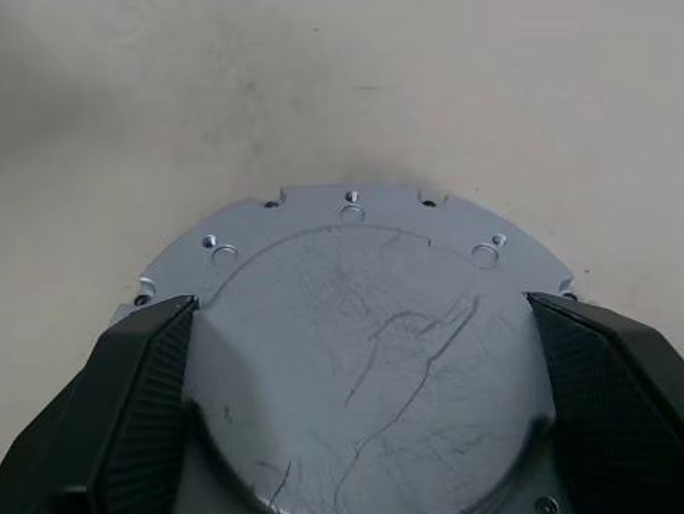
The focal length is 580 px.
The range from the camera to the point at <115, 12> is 18 cm.
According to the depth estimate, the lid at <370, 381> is 9 cm from the camera.
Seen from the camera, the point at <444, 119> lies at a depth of 16 cm.
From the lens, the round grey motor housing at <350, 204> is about 11 cm away.
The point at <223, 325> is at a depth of 9 cm.
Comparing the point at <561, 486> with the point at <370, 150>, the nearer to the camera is the point at <561, 486>.
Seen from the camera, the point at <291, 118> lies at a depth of 16 cm.
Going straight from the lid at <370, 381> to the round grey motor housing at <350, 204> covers 4 cm.
